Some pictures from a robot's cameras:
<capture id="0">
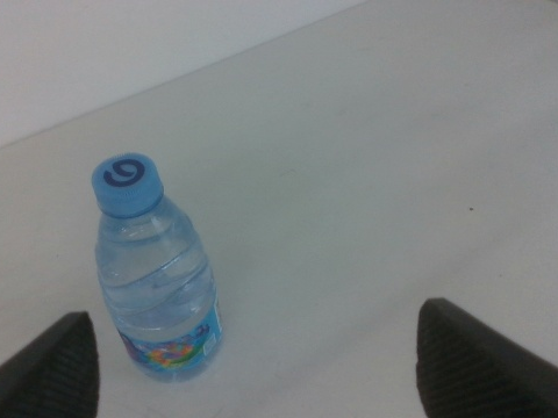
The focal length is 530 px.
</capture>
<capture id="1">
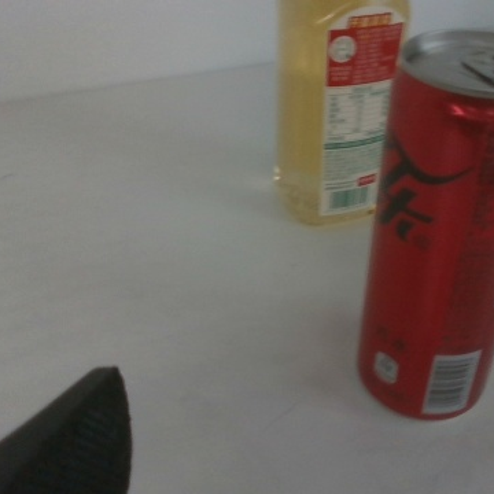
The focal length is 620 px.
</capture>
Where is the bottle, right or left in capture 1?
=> right
